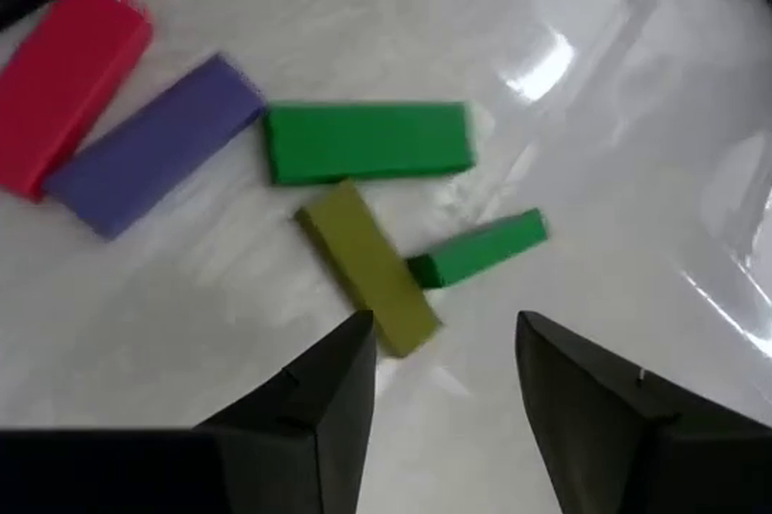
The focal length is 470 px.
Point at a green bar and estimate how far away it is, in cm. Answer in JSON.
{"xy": [378, 141], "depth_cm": 18.9}
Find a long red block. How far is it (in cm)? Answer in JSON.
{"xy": [25, 127], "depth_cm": 13.9}
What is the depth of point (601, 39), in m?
0.280
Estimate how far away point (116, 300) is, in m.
0.159
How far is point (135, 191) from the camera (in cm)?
15.1
